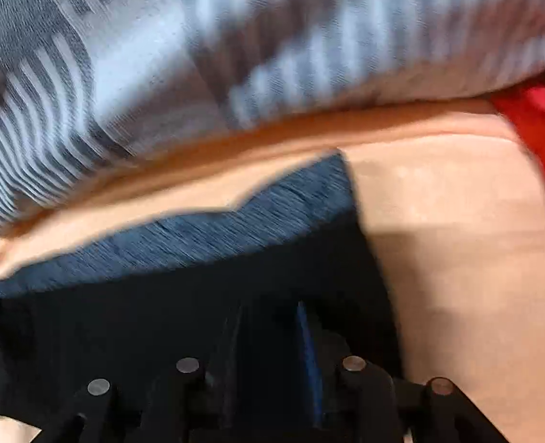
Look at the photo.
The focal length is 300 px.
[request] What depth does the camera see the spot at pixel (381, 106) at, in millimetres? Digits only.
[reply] 171
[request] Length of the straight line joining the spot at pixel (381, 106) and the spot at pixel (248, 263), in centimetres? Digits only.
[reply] 12.8
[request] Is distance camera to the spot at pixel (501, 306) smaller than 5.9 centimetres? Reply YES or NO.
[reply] NO
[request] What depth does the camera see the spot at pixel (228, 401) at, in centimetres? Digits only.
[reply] 6.6
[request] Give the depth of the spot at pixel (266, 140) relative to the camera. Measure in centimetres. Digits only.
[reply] 18.5
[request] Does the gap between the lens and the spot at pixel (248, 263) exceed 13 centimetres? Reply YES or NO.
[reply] YES
